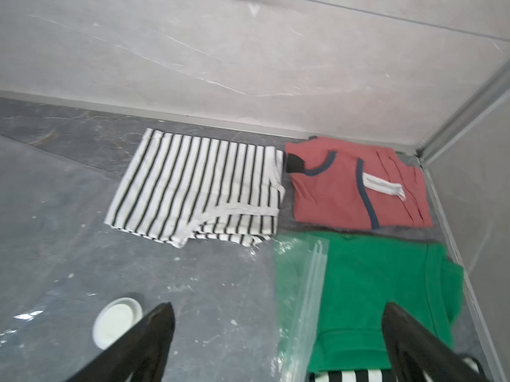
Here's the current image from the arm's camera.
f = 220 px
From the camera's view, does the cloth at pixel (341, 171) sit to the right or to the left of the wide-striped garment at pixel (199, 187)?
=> right
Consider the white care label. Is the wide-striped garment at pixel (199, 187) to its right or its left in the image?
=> left
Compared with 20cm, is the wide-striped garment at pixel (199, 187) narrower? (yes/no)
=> no
